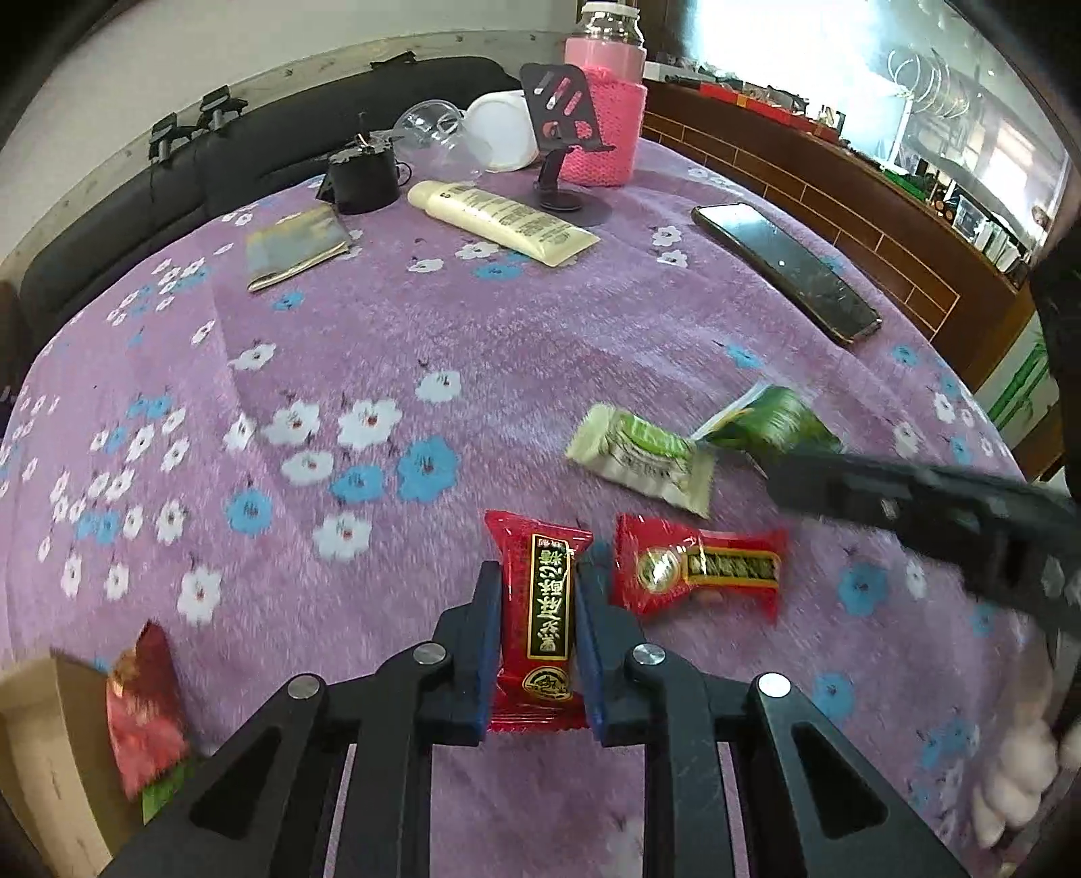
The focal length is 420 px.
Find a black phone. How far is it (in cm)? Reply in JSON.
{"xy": [771, 251], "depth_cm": 24.2}
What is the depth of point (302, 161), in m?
0.788
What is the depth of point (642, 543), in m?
0.127
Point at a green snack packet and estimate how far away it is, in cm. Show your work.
Pixel: (613, 443)
Edge pixels: (634, 489), (662, 429)
Size in pixels = sqrt((662 - 634)**2 + (489 - 429)**2) = 66 px
Physical size ~ 2.4 cm
Distance = focal length * physical size / size in pixels = 420 * 2.4 / 66 = 15.3 cm
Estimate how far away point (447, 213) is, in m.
0.245
